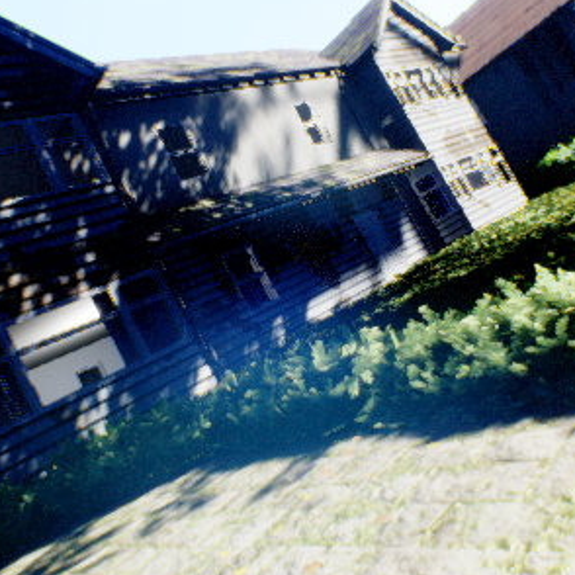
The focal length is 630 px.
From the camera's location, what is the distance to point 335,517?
378 centimetres

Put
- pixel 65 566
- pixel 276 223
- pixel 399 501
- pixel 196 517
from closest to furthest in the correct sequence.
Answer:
pixel 399 501, pixel 196 517, pixel 65 566, pixel 276 223

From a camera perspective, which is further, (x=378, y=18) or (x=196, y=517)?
(x=378, y=18)

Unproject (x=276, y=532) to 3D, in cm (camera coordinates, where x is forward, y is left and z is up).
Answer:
(396, 7, -151)

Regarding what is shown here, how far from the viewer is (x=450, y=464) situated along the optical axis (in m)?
3.75

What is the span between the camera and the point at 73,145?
13334 mm

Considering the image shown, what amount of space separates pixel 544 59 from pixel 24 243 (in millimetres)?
26049

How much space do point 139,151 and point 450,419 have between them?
11.6 metres

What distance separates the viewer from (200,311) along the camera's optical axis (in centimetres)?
1369

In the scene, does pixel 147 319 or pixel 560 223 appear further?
pixel 147 319

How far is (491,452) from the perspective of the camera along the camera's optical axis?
3645 mm

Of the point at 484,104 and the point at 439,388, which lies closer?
the point at 439,388

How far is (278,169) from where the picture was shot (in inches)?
663

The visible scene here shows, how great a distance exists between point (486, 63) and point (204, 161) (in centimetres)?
2034

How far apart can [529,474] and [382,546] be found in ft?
2.69

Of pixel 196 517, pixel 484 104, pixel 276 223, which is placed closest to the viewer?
pixel 196 517

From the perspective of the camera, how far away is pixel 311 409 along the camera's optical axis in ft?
19.4

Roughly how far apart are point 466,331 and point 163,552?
106 inches

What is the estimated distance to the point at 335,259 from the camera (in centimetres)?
1683

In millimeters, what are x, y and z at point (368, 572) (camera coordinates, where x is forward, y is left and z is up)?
(2995, -379, -1320)

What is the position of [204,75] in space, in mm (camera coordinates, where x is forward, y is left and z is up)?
(17460, 2356, 6042)

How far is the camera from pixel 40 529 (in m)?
8.00

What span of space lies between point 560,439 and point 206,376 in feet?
29.5
